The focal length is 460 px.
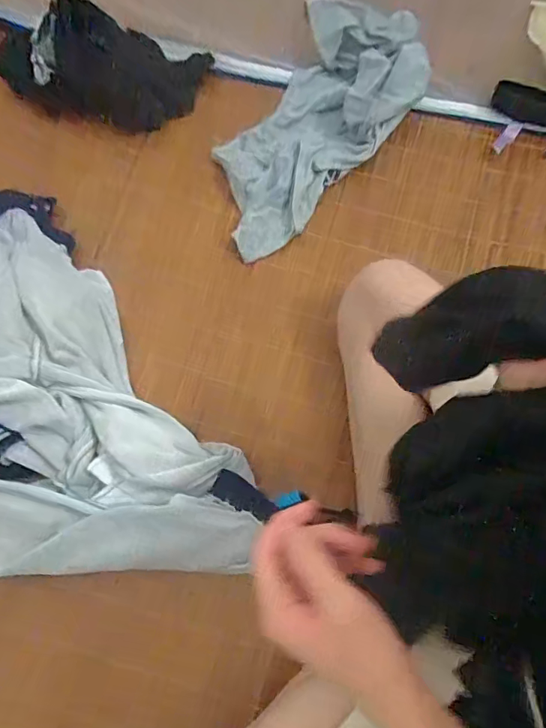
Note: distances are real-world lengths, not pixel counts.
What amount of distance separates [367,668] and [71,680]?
0.439 metres

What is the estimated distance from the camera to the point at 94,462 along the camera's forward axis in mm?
573

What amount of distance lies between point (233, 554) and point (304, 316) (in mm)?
349

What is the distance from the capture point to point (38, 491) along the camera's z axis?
548mm

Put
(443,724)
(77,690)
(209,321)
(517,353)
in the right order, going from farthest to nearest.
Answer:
(209,321), (77,690), (517,353), (443,724)

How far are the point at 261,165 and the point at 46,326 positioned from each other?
379 millimetres

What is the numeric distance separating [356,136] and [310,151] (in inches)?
2.80

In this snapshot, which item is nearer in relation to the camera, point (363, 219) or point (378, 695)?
point (378, 695)

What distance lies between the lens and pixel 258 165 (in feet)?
2.453

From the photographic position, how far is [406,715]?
0.737ft

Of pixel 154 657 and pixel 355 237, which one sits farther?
pixel 355 237

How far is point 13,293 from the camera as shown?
2.142 ft

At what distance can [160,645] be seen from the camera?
0.520 m

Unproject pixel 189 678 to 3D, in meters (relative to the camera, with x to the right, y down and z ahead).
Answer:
(-0.096, 0.370, 0.499)

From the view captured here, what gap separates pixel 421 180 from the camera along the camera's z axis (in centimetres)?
74.7

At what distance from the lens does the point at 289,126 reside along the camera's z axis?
0.781 meters

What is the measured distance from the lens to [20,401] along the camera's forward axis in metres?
0.592

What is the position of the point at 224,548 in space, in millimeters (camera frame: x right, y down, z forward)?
(-51, 210, 498)

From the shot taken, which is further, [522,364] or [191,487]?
[191,487]

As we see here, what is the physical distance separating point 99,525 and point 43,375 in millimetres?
202

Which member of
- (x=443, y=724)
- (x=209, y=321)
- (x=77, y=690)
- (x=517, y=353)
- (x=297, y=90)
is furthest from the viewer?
(x=297, y=90)

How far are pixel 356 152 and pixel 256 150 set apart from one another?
149mm

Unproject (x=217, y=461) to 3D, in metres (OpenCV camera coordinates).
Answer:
(-0.062, 0.122, 0.546)
